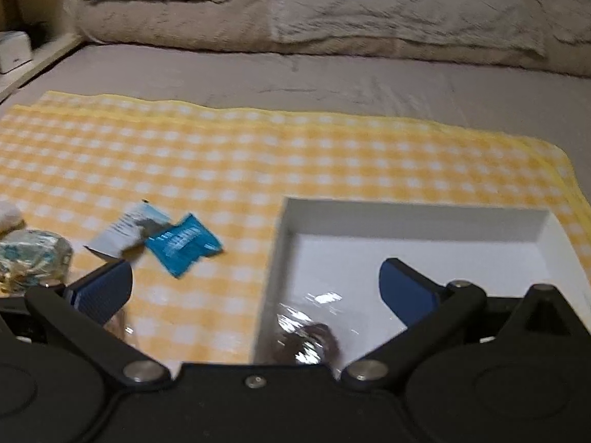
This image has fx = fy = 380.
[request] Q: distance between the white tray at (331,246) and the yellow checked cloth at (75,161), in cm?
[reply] Roughly 39.6 centimetres.
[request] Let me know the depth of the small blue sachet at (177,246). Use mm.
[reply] Roughly 397 millimetres.
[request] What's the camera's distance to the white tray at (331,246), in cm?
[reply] Roughly 39.9 centimetres.
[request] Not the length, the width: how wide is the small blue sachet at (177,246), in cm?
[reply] Roughly 6.4 centimetres.
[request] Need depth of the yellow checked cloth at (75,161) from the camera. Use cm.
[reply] Roughly 53.7 centimetres.
